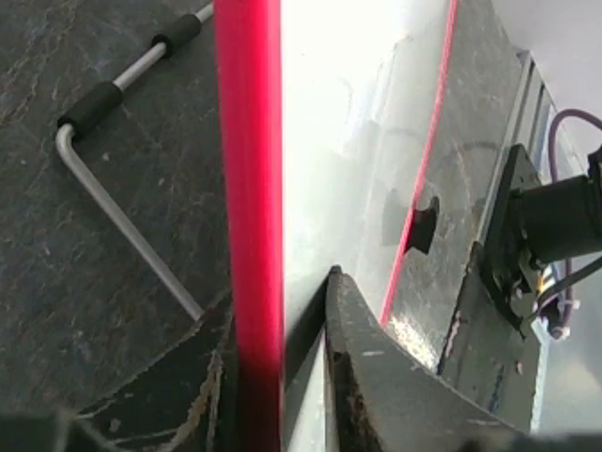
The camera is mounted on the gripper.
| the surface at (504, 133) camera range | 640 mm |
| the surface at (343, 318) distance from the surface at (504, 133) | 563 mm |
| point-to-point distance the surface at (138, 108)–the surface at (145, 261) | 60 mm |
